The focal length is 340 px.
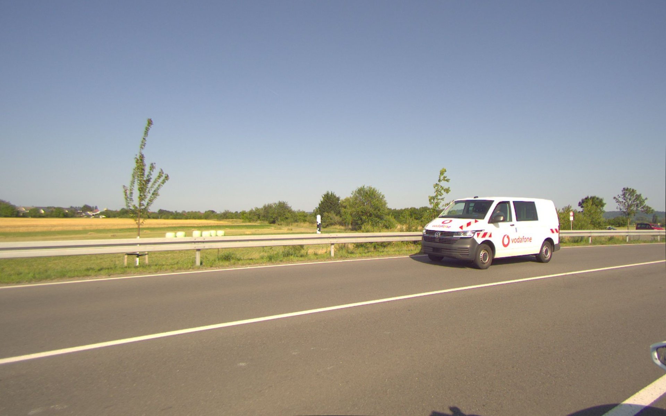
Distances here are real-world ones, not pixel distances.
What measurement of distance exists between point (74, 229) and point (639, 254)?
79483mm

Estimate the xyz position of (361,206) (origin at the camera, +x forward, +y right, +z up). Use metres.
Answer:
(74.83, 5.78, 0.93)

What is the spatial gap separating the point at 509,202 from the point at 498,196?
1.63 feet

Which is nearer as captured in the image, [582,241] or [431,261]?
[431,261]

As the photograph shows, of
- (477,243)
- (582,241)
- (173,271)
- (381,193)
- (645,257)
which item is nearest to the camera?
(173,271)

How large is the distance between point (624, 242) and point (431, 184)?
32.9 ft

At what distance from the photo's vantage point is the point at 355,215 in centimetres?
7637

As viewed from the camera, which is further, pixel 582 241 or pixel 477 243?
pixel 582 241

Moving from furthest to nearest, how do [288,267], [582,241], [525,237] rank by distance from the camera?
[582,241]
[525,237]
[288,267]

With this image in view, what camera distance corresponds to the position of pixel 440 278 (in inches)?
297

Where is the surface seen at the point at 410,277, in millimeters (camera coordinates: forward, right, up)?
(7494, 1648, -1412)

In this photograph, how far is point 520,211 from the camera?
10.2 metres

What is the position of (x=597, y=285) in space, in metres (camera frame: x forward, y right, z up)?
(7.11, 5.45, -1.50)

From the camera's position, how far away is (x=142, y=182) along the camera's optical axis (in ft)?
38.5

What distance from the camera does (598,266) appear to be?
9.68 meters

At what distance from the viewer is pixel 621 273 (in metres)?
8.40

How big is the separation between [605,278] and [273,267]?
7681mm

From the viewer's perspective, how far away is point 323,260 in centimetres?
949

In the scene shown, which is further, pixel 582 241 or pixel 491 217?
pixel 582 241

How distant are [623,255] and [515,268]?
6641 mm

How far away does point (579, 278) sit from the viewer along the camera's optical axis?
785 centimetres

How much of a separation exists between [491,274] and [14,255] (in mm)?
10167

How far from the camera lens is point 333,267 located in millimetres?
8515
